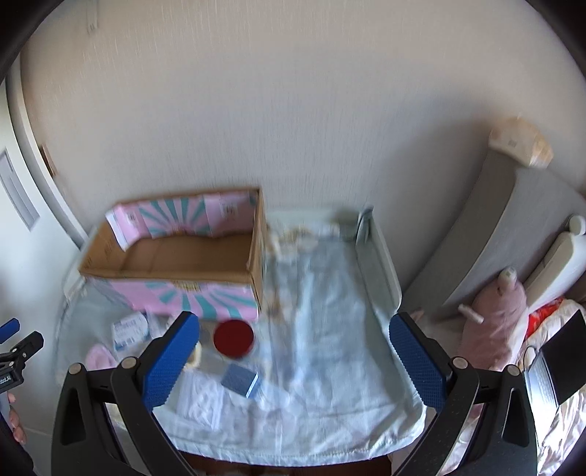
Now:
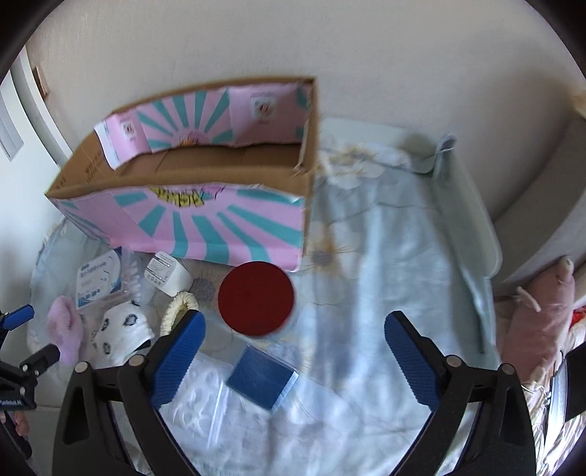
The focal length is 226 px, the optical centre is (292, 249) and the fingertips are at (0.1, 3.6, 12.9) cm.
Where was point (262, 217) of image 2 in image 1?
[232, 295]
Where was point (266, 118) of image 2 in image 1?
[232, 217]
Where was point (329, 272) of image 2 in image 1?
[277, 320]
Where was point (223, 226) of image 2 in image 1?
[212, 300]
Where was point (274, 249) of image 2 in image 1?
[242, 309]
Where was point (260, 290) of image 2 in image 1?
[235, 333]
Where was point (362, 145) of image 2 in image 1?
[301, 224]
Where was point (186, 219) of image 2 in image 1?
[191, 296]
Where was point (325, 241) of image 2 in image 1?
[274, 301]
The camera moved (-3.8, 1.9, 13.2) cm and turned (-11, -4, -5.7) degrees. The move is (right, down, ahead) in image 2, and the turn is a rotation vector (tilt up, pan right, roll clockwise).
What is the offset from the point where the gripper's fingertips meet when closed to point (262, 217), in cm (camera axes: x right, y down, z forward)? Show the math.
In image 1: (232, 295)
Lens distortion: too large to triangulate
Depth by eye ~ 14.6 cm
Right of the camera = (x - centre x) * depth / focal length = (262 - 292) * 14.6 / 226 = -1.9 cm
Down from the camera = (y - centre y) * depth / focal length = (217 - 249) * 14.6 / 226 = -2.1 cm
From the fingertips = (right, down, depth) - fingertips = (-1.9, -2.1, 14.6) - (0.1, 3.6, 12.9) = (-2.0, -5.7, 1.7) cm
Between the fingers? no
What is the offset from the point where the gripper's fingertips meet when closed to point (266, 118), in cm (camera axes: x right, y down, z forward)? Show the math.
In image 1: (232, 217)
Lens distortion: too large to triangulate
Depth by eye ~ 23.5 cm
Right of the camera ~ -3.1 cm
Down from the camera ~ -15.7 cm
From the fingertips = (right, down, depth) - fingertips = (-3.1, -15.7, 23.5) - (0.1, 3.6, 12.9) = (-3.2, -19.3, 10.6) cm
Between the fingers? no
